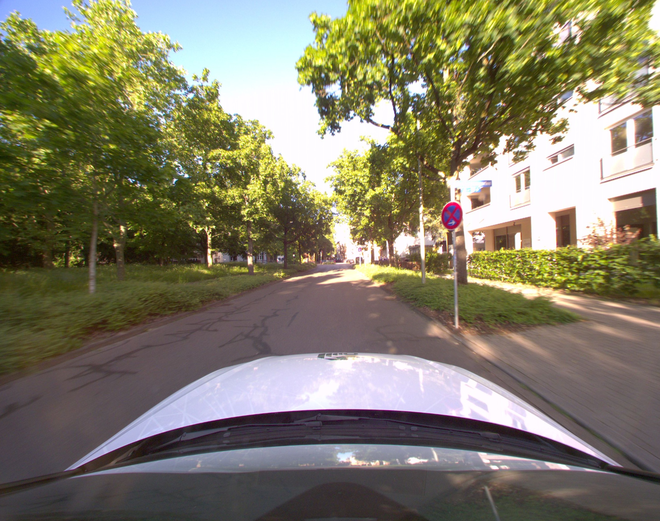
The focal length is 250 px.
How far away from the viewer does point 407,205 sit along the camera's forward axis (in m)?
20.6

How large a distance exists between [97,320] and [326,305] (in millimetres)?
5723

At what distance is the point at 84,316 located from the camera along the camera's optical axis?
204 inches

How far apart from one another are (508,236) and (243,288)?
69.6ft

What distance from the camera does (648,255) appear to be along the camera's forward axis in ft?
20.7

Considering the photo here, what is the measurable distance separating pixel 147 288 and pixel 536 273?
13.5 metres

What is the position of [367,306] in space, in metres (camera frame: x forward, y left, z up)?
(8.03, -1.06, -1.51)

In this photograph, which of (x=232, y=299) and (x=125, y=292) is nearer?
(x=125, y=292)

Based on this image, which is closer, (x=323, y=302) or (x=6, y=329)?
(x=6, y=329)

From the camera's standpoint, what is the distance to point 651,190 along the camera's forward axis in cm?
935

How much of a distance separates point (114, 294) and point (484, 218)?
22.8 m

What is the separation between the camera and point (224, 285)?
504 inches

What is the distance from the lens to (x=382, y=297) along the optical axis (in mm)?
9943

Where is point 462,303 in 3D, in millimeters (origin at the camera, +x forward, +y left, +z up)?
(6123, -3168, -1088)

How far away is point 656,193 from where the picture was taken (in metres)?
9.07

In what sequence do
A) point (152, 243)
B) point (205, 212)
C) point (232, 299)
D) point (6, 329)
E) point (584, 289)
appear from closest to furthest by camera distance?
point (6, 329)
point (584, 289)
point (232, 299)
point (205, 212)
point (152, 243)

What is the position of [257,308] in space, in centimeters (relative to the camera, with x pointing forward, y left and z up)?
(825, 257, -163)

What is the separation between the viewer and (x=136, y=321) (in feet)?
20.4

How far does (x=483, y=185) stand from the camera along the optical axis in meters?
5.20

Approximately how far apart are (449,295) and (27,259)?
32.9 metres

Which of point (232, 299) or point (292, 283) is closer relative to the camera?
point (232, 299)

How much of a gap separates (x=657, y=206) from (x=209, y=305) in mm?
16771

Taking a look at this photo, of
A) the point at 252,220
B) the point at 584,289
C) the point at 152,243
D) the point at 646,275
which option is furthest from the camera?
the point at 152,243
